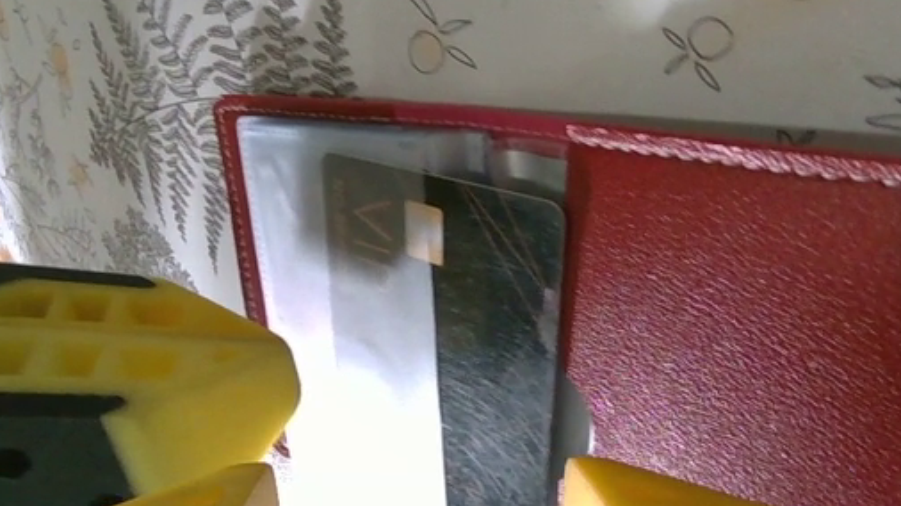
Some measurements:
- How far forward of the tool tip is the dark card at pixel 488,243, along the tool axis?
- approx. 3.6 centimetres
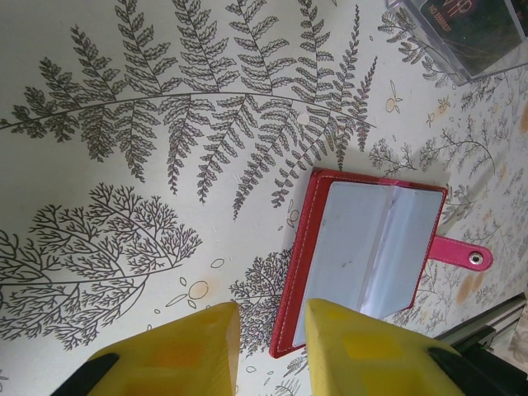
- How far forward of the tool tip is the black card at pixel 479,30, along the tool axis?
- approx. 12.9 centimetres
